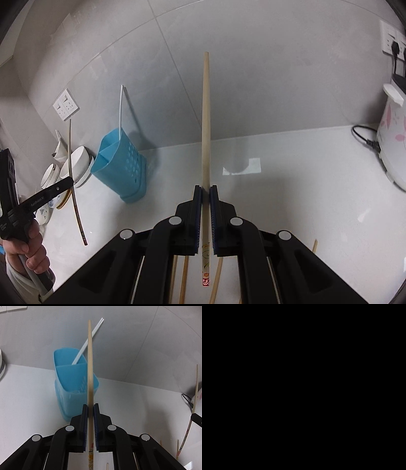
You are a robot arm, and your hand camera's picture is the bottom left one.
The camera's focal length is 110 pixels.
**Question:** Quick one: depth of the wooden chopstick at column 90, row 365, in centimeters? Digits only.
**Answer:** 12.2

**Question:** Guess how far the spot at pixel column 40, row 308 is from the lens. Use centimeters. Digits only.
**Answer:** 20.6

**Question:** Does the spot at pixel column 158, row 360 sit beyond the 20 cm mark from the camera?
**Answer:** yep

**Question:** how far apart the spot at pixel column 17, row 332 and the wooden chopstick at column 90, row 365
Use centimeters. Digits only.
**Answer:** 33.0

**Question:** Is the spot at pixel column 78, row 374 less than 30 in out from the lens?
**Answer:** yep

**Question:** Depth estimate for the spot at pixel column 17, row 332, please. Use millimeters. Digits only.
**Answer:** 245

